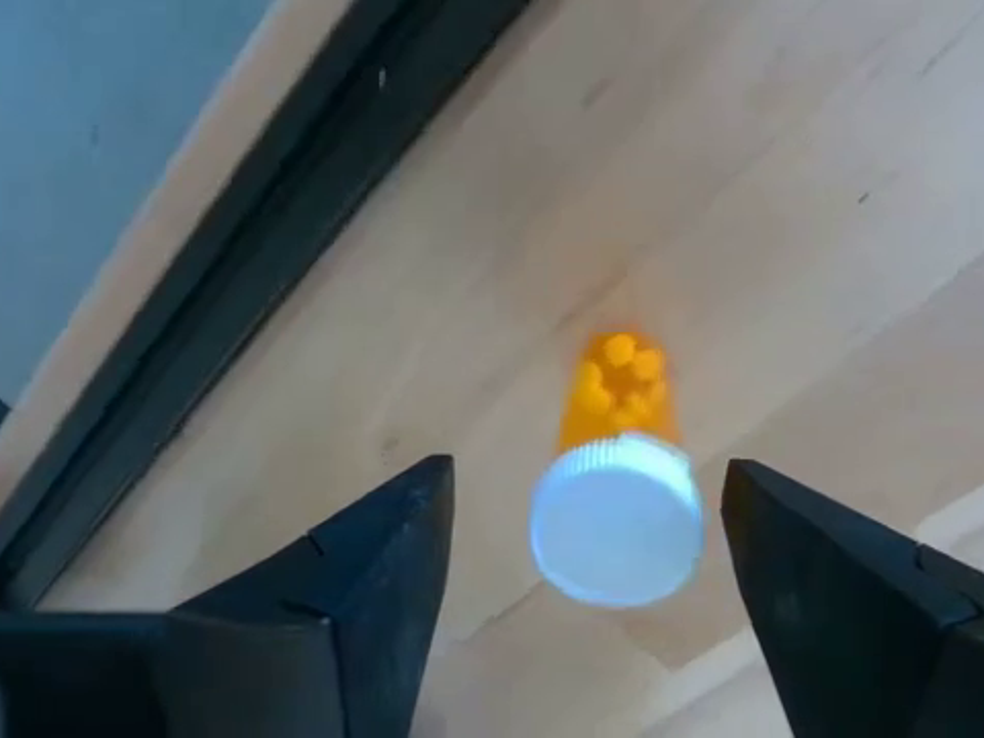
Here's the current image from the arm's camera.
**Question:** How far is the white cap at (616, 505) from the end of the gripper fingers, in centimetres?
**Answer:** 1.1

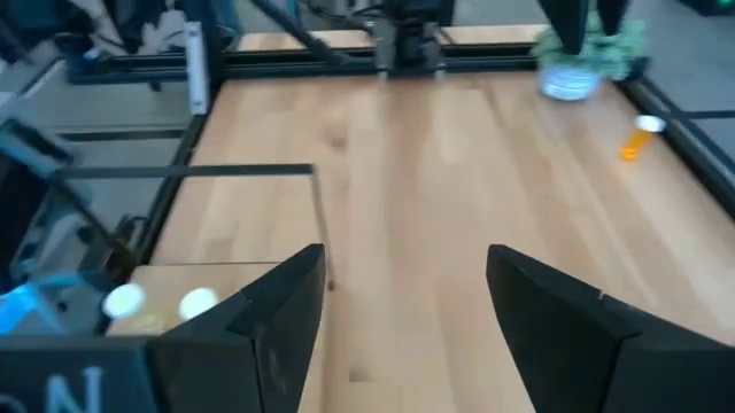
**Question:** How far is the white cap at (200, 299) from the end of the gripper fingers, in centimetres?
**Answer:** 22.9

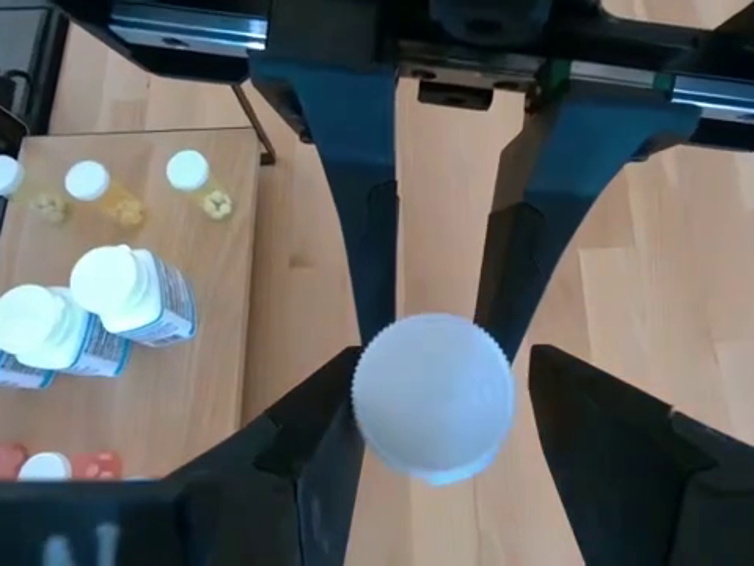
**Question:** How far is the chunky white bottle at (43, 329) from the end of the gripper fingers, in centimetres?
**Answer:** 27.7

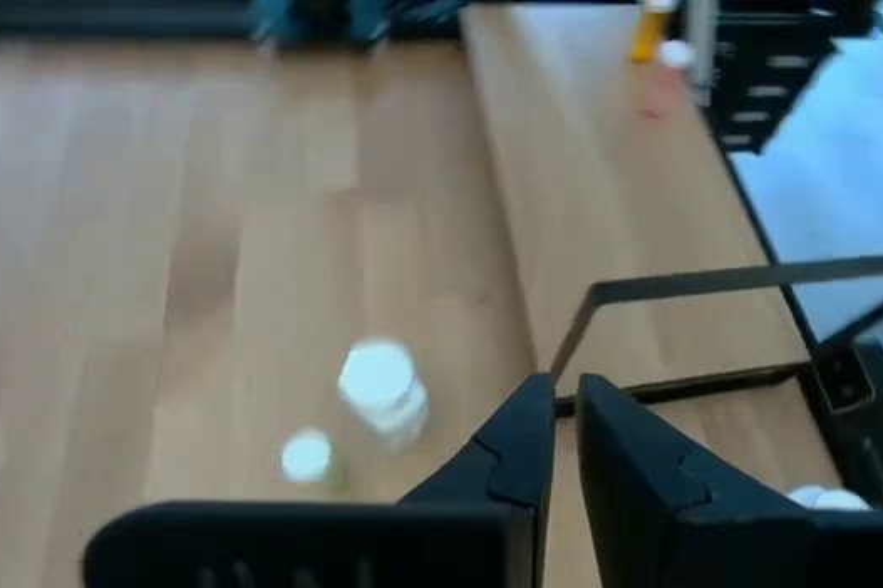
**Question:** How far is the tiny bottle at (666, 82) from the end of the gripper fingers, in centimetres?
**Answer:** 42.7

